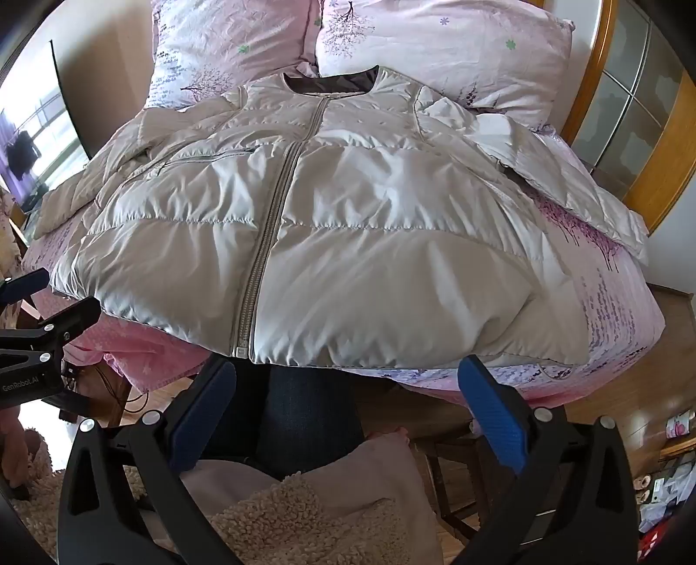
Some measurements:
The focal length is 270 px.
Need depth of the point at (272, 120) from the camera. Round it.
31 cm.

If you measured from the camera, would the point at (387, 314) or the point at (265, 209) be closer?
The point at (387, 314).

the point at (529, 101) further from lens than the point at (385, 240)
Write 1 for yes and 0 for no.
1

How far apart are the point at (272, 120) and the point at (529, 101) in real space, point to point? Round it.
50 cm.

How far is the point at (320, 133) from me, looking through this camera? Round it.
26 cm.

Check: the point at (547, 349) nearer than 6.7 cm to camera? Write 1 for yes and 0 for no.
0

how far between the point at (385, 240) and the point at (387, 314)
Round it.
5 cm.

